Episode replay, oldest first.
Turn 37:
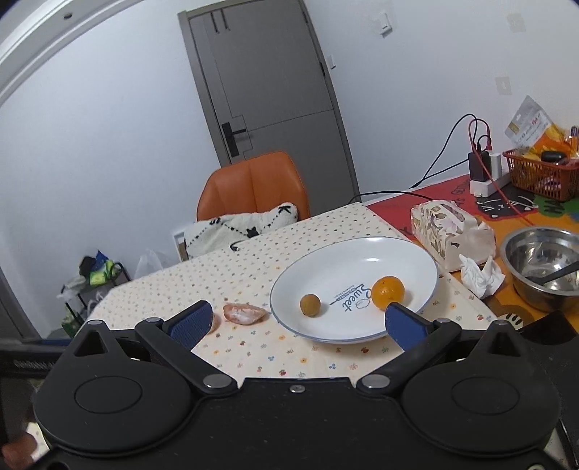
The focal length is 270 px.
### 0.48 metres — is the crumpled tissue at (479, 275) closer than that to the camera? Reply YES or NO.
YES

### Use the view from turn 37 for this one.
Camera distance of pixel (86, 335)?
0.06 metres

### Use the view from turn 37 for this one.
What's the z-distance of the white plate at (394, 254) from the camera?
0.36 metres

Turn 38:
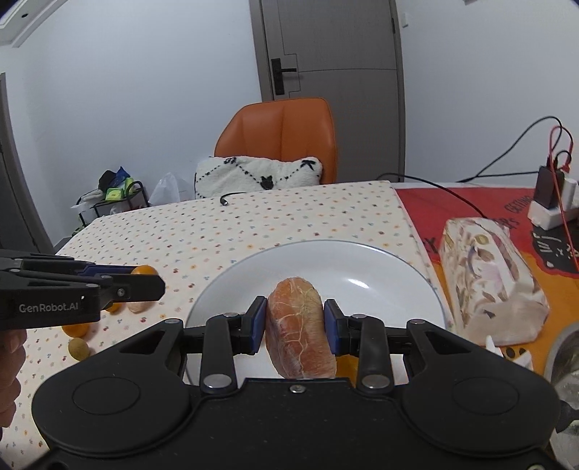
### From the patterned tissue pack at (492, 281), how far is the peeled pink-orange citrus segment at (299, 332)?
0.17 metres

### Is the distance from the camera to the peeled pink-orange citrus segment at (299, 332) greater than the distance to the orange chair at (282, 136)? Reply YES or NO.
NO

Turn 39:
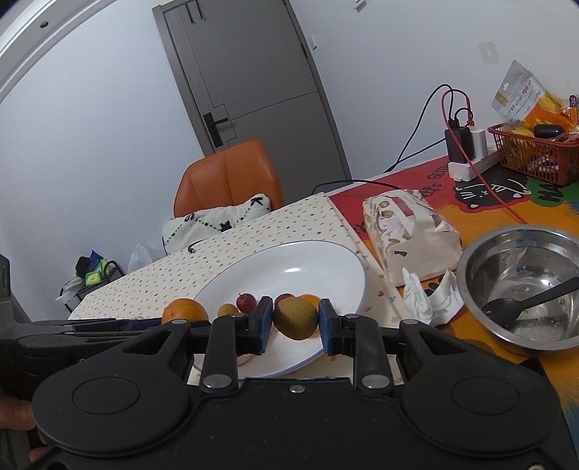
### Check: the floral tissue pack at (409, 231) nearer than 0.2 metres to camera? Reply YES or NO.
NO

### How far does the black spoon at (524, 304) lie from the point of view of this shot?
0.17 metres

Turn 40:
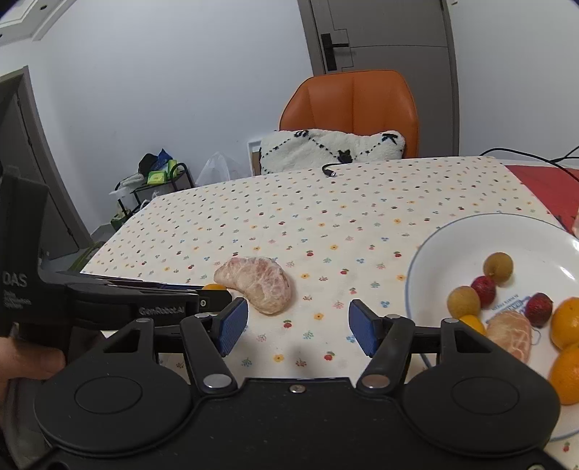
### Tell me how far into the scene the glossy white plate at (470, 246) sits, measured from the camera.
0.20 metres

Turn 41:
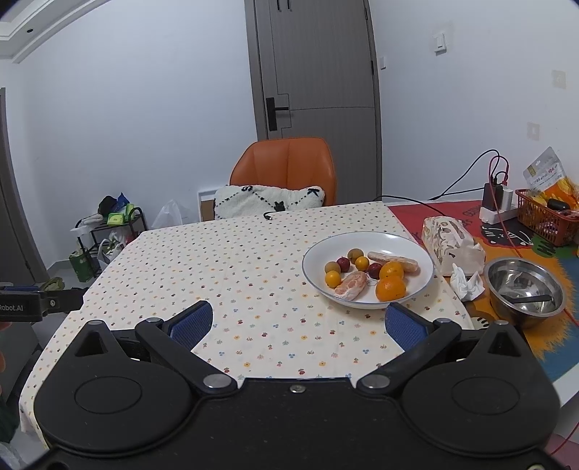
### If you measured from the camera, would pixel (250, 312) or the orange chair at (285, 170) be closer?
pixel (250, 312)

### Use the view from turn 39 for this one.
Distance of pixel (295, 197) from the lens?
1.86 metres

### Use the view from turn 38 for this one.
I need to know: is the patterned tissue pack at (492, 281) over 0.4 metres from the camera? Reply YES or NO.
NO

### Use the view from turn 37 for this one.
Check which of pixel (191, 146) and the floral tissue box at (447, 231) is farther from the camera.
pixel (191, 146)

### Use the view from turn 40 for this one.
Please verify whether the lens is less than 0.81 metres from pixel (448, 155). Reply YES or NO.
NO

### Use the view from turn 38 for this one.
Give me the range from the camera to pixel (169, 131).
1.58 metres

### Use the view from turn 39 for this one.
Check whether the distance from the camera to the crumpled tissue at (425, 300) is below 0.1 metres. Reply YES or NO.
NO

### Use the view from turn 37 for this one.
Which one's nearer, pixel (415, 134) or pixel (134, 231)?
pixel (415, 134)

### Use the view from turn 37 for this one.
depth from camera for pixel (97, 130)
1.41 metres

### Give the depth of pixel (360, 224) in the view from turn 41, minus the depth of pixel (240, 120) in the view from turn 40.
-0.96 metres

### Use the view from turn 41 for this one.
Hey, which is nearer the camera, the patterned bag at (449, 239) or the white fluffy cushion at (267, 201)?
the patterned bag

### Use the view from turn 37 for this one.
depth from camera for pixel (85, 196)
1.54 metres

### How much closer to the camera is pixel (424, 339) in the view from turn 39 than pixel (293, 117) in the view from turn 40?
0.77 metres

